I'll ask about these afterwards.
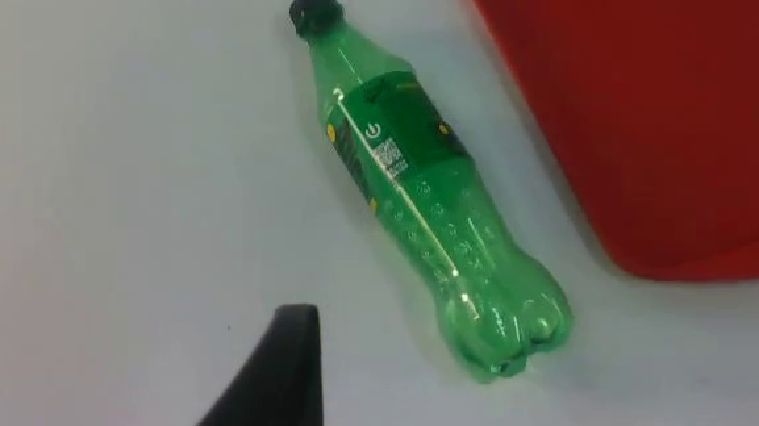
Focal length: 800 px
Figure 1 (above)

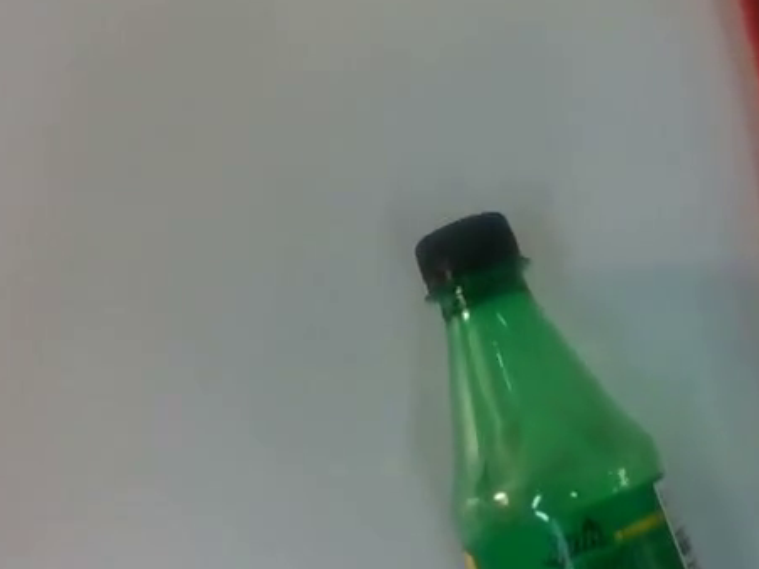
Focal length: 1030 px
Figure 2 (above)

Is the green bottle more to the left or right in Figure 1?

right

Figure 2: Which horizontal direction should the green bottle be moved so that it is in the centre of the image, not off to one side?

left

